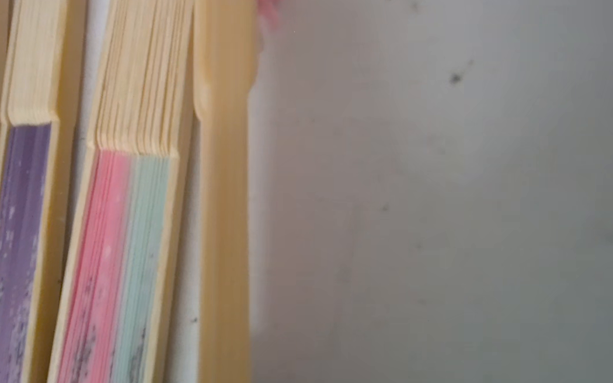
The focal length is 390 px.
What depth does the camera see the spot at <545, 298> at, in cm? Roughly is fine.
Around 9 cm

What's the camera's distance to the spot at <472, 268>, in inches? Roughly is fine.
Around 4 in

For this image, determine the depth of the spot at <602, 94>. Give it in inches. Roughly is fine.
Around 3 in

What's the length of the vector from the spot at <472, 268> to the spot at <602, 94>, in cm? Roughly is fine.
Around 4 cm

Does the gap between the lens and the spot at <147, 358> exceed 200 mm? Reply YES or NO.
NO

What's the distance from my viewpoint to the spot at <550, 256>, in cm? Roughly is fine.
Around 9 cm

